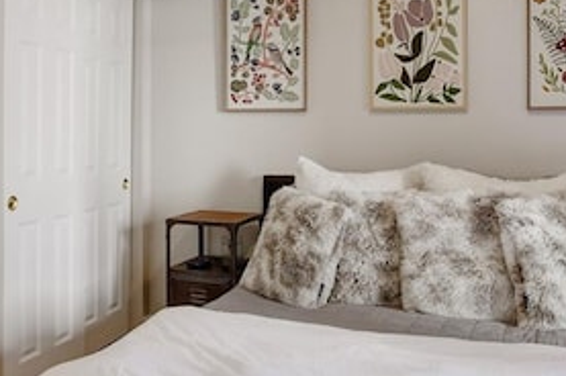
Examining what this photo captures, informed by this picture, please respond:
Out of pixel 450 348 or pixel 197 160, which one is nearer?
pixel 450 348

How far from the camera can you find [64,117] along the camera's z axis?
301cm

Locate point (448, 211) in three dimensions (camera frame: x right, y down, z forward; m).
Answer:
(0.61, 0.08, 2.55)

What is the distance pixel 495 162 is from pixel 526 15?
0.69m

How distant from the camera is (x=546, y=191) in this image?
2.72 metres

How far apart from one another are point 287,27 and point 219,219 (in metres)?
1.07

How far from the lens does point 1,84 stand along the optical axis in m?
2.52

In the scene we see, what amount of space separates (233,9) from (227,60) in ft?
0.91

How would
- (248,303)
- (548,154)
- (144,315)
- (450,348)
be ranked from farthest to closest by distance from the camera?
(144,315), (548,154), (248,303), (450,348)

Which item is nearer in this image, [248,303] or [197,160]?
[248,303]

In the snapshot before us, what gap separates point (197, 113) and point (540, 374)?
7.72ft

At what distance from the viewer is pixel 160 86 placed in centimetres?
363

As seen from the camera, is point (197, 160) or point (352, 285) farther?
point (197, 160)

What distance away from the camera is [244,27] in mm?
3427

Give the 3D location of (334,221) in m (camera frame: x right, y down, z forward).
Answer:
(0.19, 0.13, 2.61)

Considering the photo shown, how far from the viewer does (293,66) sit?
338 centimetres

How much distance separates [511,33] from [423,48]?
1.29 feet

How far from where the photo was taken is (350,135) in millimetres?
3343

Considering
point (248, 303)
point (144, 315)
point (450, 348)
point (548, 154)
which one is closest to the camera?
point (450, 348)

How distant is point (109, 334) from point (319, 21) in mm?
2015

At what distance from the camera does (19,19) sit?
2.65m

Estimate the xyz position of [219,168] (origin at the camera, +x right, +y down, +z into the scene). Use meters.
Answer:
(-0.36, -0.11, 3.57)

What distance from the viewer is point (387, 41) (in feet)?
10.6
